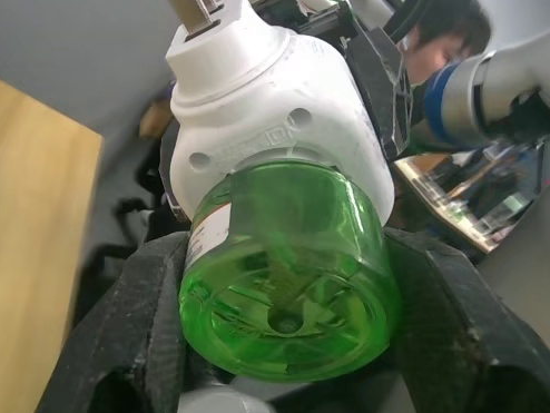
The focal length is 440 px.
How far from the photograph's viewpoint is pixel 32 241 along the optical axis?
1.205ft

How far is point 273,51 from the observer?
101 mm

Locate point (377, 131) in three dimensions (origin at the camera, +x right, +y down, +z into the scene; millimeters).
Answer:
(26, -19, 113)

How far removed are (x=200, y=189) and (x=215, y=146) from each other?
13 millimetres

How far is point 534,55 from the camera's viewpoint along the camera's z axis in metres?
0.28

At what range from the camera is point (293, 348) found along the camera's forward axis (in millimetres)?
89

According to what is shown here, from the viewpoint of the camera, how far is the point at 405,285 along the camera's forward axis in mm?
81

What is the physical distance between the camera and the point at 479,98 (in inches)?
12.30

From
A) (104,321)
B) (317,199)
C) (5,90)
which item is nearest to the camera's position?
(104,321)

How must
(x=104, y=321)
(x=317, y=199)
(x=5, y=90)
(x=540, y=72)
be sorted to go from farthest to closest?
(x=5, y=90)
(x=540, y=72)
(x=317, y=199)
(x=104, y=321)

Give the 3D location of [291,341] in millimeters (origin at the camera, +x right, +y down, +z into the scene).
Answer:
(3, 27, 87)

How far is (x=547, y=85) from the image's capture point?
0.27m

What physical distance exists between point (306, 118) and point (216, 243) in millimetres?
37

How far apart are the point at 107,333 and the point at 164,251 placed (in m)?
0.02

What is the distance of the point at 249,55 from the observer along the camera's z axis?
0.10 meters

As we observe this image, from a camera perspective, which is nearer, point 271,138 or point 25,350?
point 271,138

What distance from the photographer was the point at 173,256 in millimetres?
82

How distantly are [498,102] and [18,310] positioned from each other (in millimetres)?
366

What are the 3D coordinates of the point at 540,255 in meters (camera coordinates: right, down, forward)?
(0.145, 0.027, 0.250)

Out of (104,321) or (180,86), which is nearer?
(104,321)

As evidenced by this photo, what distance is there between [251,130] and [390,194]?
41mm

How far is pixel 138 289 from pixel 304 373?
0.04 m

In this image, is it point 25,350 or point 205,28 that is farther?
point 25,350
